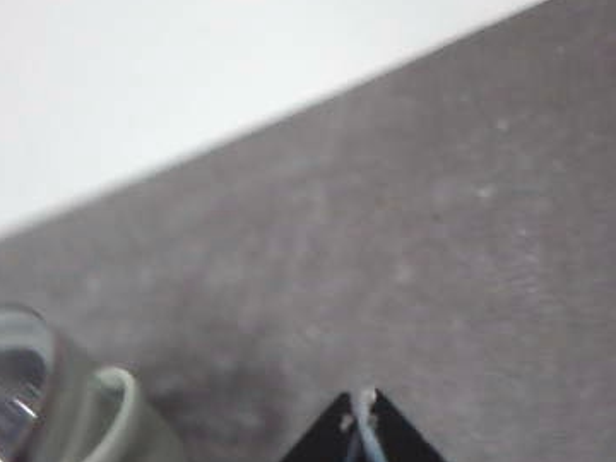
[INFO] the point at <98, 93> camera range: 87 cm
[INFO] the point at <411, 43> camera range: 78 cm
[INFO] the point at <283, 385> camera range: 50 cm
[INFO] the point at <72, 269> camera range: 81 cm
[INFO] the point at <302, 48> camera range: 80 cm
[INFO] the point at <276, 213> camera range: 68 cm
